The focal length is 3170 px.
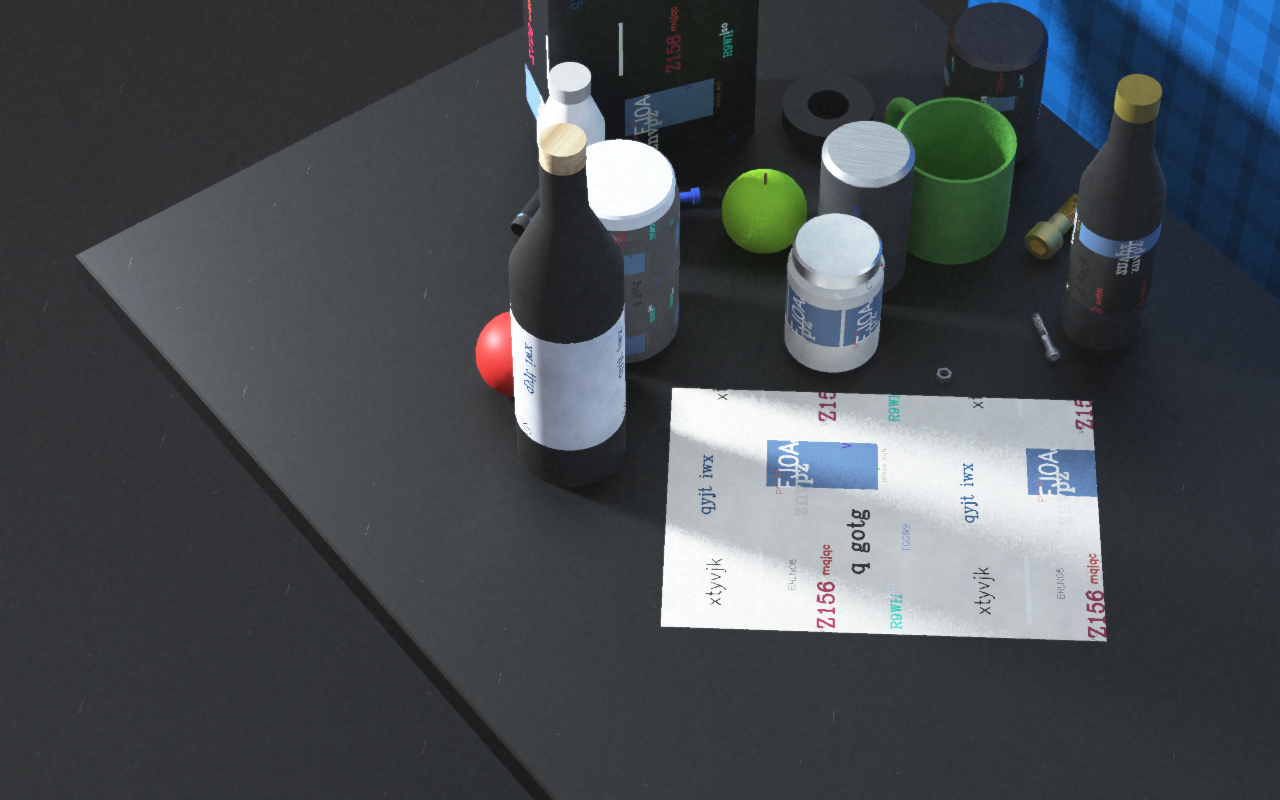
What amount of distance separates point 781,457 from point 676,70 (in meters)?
0.32

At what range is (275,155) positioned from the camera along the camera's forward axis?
94.75 inches

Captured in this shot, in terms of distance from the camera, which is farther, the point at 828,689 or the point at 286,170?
the point at 286,170

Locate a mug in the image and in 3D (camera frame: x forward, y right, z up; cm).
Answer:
[957, 154], at (236.4, 23.7, 18.3)

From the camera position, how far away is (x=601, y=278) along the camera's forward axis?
2056mm

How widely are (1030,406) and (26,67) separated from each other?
5.969 feet

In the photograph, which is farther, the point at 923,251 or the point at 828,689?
the point at 923,251

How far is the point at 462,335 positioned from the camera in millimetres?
2288

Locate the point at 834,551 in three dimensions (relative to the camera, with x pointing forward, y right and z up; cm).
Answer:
(216.0, 13.2, -10.3)

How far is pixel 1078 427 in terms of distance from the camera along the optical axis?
2.23 metres

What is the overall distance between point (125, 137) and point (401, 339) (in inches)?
56.68

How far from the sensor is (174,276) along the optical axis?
232.6 centimetres

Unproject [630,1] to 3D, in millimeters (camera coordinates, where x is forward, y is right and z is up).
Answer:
(2271, -7, 285)

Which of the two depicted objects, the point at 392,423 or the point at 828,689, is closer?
the point at 828,689

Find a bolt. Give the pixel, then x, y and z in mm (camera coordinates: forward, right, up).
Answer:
[1047, 342], at (2273, 292, 41)

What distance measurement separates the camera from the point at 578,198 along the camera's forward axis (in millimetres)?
2016

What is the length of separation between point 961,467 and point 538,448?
0.969 ft

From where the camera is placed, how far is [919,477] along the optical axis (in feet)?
7.22

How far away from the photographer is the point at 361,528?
2174 mm
